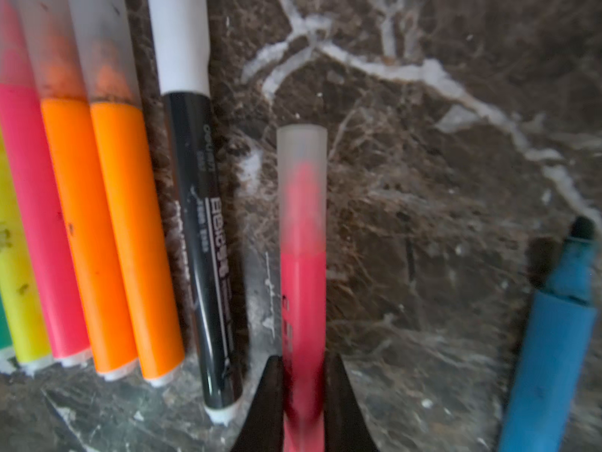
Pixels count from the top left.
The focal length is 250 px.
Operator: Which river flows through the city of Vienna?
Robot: The Danube
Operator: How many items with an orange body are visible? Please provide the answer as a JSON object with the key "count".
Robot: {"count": 2}
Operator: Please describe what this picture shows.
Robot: A dark gripper is positioned at a pink marker on a brown marbled surface, with several other coloured markers lying to the left and a blue one to the right.
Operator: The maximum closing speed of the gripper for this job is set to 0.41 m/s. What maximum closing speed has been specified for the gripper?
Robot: 0.41 m/s
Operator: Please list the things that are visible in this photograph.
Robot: Coloured markers, dark gripper fingers, marbled surface
Operator: Say how far the point at (201, 142) is from the white cap at (180, 42). Report lengths in inches. Reply in plain English.
Robot: Close to 1.1 inches.
Operator: distance from the pink pen at (302, 281) to the blue pen at (554, 344), in inches? Reply in plain English.
Robot: Somewhere around 3.5 inches.
